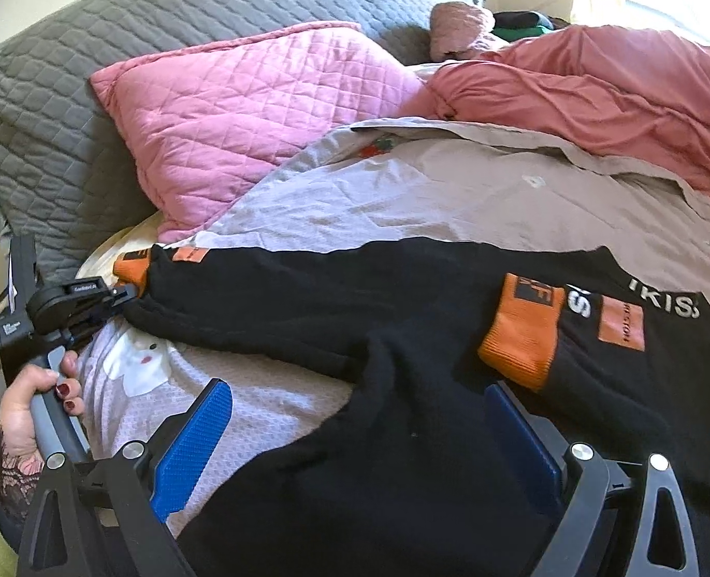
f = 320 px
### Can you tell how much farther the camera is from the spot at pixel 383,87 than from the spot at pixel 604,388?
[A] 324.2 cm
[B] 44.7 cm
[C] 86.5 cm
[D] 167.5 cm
B

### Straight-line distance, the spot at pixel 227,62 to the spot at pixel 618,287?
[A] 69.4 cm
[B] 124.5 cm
A

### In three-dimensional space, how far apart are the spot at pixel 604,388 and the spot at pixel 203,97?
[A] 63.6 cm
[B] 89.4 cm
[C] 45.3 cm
A

